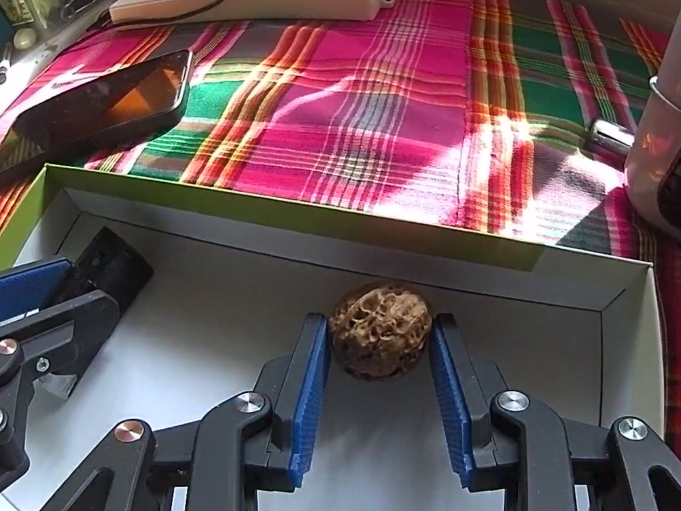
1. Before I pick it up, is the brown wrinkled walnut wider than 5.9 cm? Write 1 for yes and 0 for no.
0
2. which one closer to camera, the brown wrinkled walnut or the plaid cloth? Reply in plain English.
Comparing how far the brown wrinkled walnut and the plaid cloth are from the camera, the nearer is the brown wrinkled walnut.
